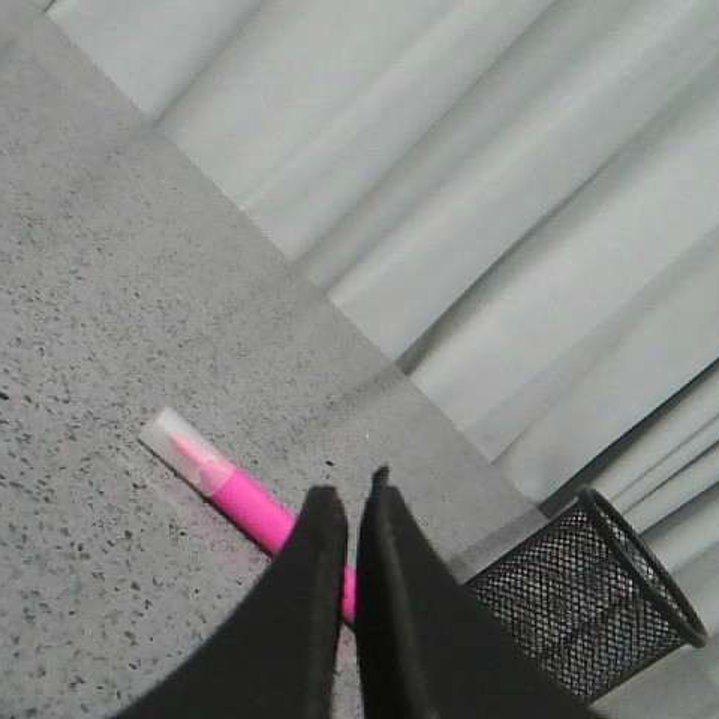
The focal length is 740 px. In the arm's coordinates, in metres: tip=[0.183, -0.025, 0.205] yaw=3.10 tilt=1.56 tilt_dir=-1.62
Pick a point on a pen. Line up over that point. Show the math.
Pen: pixel (237, 499)
Where the gripper would land: below the picture
Gap right in the picture ≈ 0.031 m
Gap up in the picture ≈ 0.140 m
Picture right, in the arm's axes = (cos(yaw), sin(yaw)) = (cos(3.10), sin(3.10)) = (-0.999, 0.042)
Picture up, in the arm's axes = (-sin(yaw), cos(yaw)) = (-0.042, -0.999)
Move = gap right × picture right + gap up × picture up = 0.031 × (-0.999, 0.042) + 0.140 × (-0.042, -0.999) = (-0.037, -0.139) m
Goal = tip + move = (0.183, -0.025) + (-0.037, -0.139) = (0.146, -0.164) m
Distance to move = √((-0.037)² + (-0.139)²) = 0.144 m
Already lined up (within 0.02 m)? 0.144 ≥ 0.02, so no
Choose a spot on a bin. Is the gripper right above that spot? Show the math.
Bin: pixel (583, 601)
Where the gripper would land: below the picture
Gap right in the picture ≈ 0.191 m
Gap up in the picture ≈ 0.174 m
Picture right, in the arm's axes = (cos(yaw), sin(yaw)) = (cos(3.10), sin(3.10)) = (-0.999, 0.042)
Picture up, in the arm's axes = (-sin(yaw), cos(yaw)) = (-0.042, -0.999)
Move = gap right × picture right + gap up × picture up = 0.191 × (-0.999, 0.042) + 0.174 × (-0.042, -0.999) = (-0.198, -0.166) m
Goal = tip + move = (0.183, -0.025) + (-0.198, -0.166) = (-0.015, -0.191) m
Distance to move = √((-0.198)² + (-0.166)²) = 0.258 m
Lined up (within 0.02 m)? 0.258 ≥ 0.02, so no
